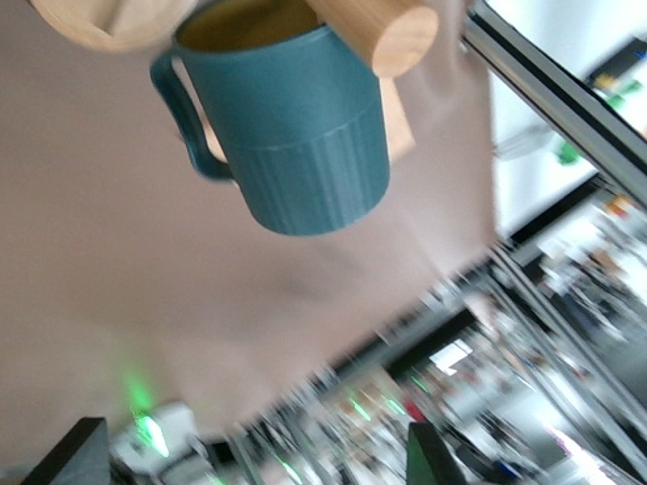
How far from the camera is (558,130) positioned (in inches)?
24.46

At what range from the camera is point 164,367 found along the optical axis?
1.01 metres

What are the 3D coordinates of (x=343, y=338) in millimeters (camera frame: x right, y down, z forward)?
(64, 313, 1647)

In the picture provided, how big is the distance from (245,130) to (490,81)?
2.428ft

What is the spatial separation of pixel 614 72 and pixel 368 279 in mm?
696

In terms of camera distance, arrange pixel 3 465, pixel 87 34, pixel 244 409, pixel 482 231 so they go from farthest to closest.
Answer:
1. pixel 244 409
2. pixel 482 231
3. pixel 3 465
4. pixel 87 34

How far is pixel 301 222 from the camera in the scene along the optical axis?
0.793 feet

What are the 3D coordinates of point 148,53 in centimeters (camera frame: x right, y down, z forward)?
(-15.7, -17.0, 44.9)

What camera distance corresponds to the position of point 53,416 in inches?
35.36

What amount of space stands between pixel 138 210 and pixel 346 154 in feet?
1.46

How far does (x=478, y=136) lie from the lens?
0.99 metres

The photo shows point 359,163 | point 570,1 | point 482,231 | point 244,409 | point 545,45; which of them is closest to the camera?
point 359,163

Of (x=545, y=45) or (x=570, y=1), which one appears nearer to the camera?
(x=570, y=1)

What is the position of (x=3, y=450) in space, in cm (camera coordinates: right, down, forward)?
(-59.9, 38.8, 89.5)

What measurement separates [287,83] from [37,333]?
0.64m

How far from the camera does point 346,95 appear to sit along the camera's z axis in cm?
20.3

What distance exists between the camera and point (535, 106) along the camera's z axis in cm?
63.1

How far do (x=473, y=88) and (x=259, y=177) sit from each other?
2.280ft

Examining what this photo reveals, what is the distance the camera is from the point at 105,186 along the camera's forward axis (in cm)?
53.8

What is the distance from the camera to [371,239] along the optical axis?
110.3 cm

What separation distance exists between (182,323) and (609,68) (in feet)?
3.30

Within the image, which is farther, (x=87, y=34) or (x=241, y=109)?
(x=87, y=34)

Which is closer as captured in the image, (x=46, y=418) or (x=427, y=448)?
(x=427, y=448)
